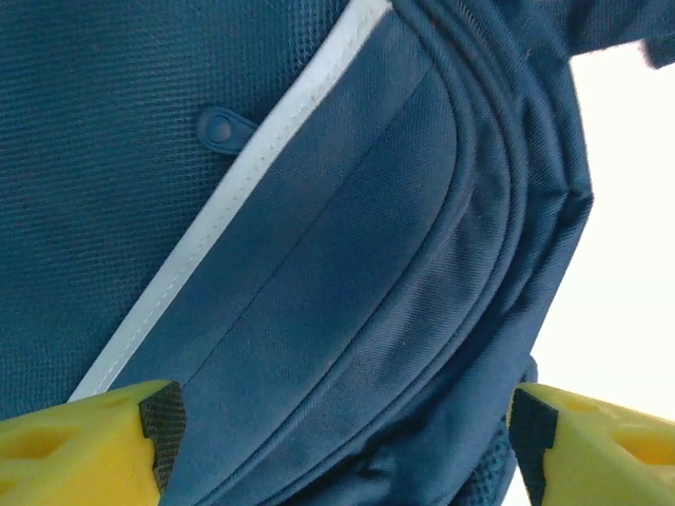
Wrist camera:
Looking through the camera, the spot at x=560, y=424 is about 7.2cm away.
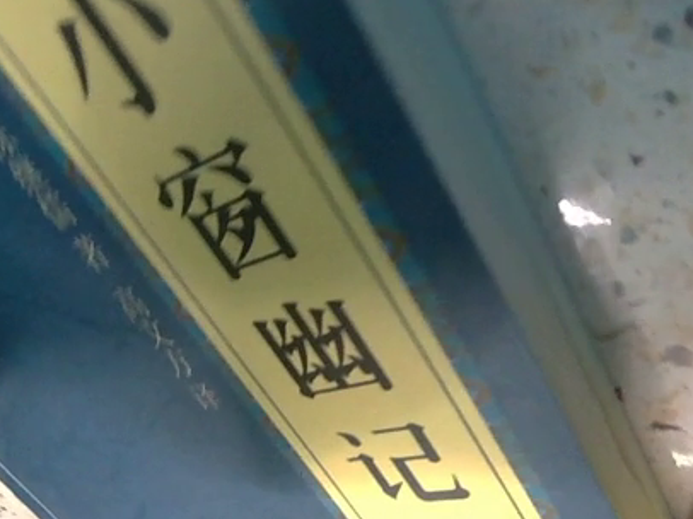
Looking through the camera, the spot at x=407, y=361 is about 7.3cm away.
